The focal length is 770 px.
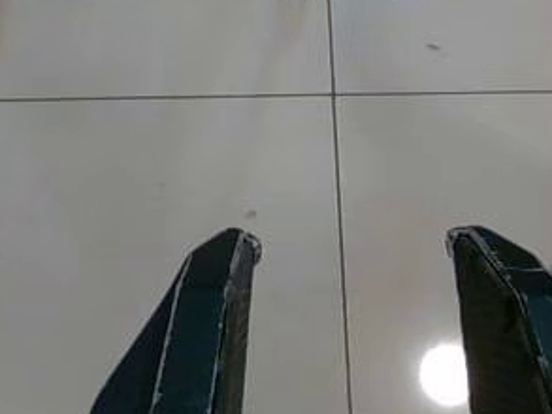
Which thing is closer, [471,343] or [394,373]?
[471,343]

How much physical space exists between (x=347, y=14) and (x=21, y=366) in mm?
577

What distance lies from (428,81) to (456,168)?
0.12 m

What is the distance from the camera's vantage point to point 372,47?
3.164ft

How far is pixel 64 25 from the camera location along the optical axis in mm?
981

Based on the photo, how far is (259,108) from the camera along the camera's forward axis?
0.93 metres

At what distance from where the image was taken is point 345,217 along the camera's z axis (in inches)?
34.17

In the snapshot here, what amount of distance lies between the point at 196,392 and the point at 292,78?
888 mm

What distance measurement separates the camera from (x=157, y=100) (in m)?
0.93

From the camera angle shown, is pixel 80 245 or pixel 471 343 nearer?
pixel 471 343

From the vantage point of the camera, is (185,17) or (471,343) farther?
(185,17)

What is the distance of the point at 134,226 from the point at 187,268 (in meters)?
0.78

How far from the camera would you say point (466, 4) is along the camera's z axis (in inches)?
39.13

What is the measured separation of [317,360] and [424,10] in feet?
1.59

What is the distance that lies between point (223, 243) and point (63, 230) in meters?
0.80

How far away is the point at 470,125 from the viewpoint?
916 millimetres

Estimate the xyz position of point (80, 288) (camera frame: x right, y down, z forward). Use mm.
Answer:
(-210, 87, 837)

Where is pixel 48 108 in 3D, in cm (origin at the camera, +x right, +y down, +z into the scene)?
(-27.6, -12.1, 92.9)

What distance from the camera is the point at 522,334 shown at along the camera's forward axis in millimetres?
83

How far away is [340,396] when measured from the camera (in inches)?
31.06

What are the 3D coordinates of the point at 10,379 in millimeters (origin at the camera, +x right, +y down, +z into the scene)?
(-270, 174, 801)
